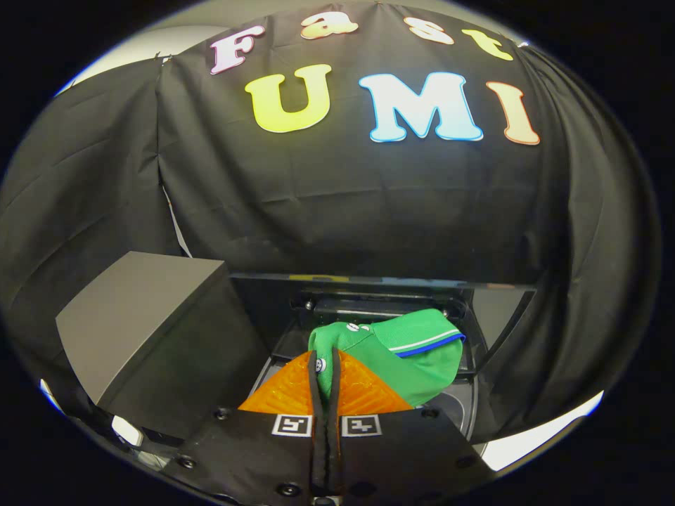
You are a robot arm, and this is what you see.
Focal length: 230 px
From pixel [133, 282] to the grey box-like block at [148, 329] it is 177 mm.
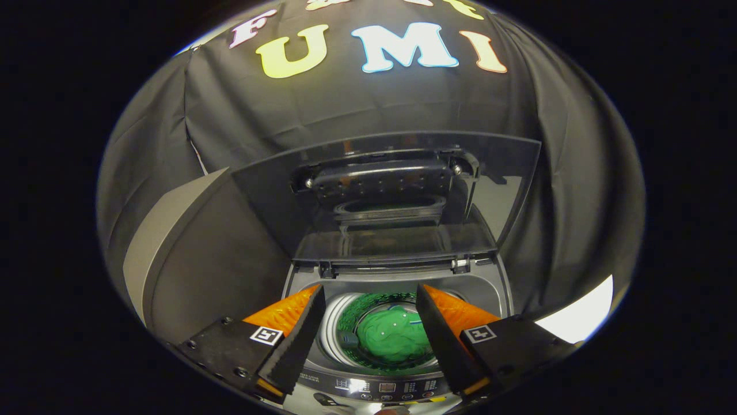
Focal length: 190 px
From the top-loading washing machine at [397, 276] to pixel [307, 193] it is 191 mm.
